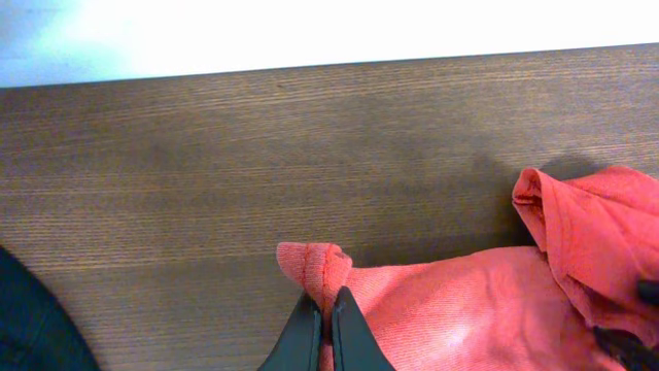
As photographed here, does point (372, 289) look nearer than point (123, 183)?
Yes

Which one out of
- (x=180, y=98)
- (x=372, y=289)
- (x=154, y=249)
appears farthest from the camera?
(x=180, y=98)

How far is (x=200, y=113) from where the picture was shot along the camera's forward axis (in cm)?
26.6

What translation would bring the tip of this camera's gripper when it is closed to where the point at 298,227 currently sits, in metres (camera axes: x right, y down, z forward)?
(-0.023, -0.003, 0.157)

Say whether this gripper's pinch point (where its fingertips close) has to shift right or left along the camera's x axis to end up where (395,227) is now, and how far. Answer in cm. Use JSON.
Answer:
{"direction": "right", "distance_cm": 5.1}

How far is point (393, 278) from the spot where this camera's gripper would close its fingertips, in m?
0.143

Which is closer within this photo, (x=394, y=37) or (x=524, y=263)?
(x=524, y=263)

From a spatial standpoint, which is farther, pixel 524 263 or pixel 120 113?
pixel 120 113

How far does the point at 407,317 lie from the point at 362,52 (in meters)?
0.204

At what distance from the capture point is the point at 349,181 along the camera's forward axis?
0.260 metres

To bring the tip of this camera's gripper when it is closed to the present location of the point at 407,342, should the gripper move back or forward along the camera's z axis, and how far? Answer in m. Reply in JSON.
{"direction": "forward", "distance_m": 0.117}

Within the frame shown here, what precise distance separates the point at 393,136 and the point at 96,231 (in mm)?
238

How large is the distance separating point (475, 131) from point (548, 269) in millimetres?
115

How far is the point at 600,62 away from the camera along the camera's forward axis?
11.30 inches

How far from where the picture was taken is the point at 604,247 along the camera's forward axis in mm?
218

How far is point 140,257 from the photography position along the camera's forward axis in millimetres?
244

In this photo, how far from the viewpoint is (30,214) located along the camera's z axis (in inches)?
9.72

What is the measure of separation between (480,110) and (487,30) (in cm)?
6.2

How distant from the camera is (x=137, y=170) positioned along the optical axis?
256 millimetres

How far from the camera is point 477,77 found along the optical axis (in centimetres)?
28.0

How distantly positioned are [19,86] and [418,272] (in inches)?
13.40

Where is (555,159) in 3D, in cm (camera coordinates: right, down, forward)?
(18.3, -2.2, 26.9)

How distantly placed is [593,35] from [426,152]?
6.86 inches

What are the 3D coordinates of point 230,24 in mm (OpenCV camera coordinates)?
(-77, -125, 257)

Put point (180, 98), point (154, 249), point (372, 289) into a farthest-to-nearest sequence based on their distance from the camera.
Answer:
point (180, 98)
point (154, 249)
point (372, 289)

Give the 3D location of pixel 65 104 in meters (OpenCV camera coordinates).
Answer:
(-0.211, -0.065, 0.263)

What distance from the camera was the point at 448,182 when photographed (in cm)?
26.3
